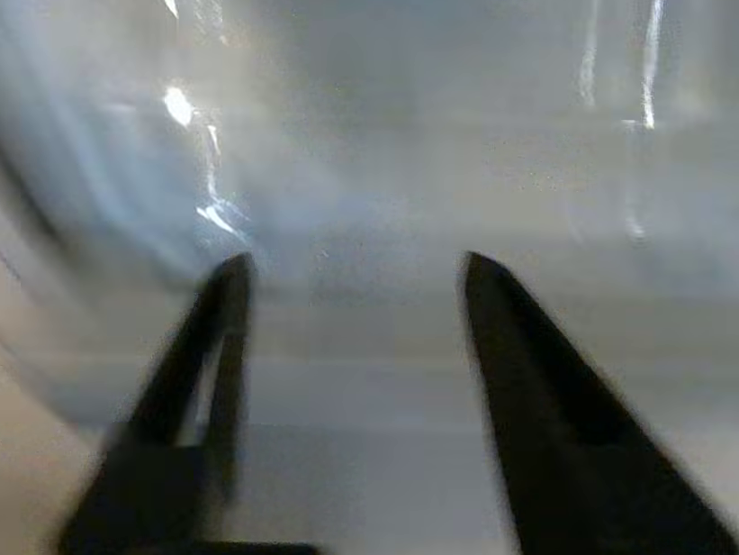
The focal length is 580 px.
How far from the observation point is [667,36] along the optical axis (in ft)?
0.60

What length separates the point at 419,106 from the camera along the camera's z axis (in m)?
0.19

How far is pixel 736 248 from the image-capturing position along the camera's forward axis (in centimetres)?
23.0

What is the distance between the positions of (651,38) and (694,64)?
0.02 metres

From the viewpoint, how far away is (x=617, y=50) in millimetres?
183

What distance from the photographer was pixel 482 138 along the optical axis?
7.67 inches

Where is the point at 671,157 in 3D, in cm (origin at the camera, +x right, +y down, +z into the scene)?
(10.3, -4.1, 21.1)

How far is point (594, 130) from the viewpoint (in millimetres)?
200

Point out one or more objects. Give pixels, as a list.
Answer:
- drawer (418, 142)

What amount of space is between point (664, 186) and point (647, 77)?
42mm

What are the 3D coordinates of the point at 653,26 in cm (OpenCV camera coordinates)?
(8.3, -7.4, 18.1)

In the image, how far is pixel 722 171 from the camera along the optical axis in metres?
0.22

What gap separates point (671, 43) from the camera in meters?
0.18
